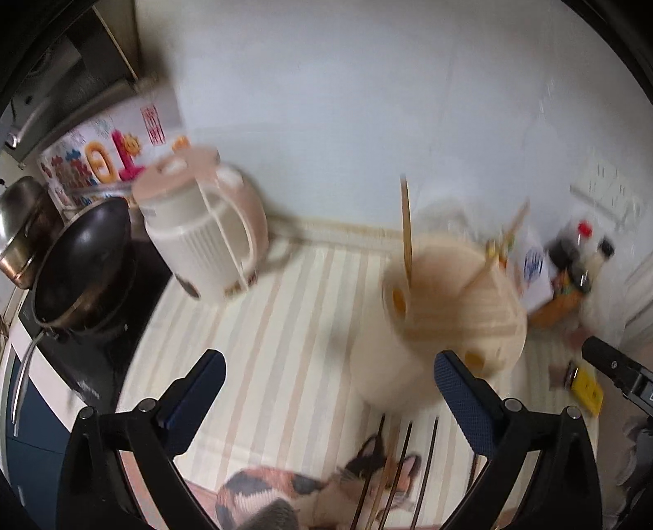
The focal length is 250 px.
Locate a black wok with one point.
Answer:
[85, 261]

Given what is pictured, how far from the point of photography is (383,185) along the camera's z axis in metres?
0.378

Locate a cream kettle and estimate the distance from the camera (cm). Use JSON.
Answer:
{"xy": [202, 237], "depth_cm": 31.3}

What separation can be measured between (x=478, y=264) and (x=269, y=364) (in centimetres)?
32.1

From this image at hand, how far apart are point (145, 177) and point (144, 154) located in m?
0.208

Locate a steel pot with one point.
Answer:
(17, 232)

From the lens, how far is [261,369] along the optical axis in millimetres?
357

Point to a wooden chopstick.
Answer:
(405, 228)

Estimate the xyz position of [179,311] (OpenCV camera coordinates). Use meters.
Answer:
(-0.277, 0.084, 0.410)

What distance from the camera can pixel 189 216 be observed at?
0.286 m

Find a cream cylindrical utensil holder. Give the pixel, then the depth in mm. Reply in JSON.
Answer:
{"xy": [433, 322], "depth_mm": 187}

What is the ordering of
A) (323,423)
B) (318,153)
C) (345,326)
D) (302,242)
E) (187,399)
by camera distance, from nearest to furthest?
(187,399)
(323,423)
(318,153)
(345,326)
(302,242)

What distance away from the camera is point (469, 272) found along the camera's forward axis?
8.79 inches

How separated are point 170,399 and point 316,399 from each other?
311 millimetres

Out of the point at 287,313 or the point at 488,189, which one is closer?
the point at 488,189

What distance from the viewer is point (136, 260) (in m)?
0.433

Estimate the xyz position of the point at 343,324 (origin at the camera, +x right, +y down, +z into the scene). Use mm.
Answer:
(28, 99, 409)

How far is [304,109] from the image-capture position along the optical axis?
0.300m

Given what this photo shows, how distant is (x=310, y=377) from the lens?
13.89 inches

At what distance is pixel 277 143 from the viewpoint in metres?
0.353

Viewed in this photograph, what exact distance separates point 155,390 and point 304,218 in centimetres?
41.9

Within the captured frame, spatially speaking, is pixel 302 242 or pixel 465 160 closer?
pixel 465 160
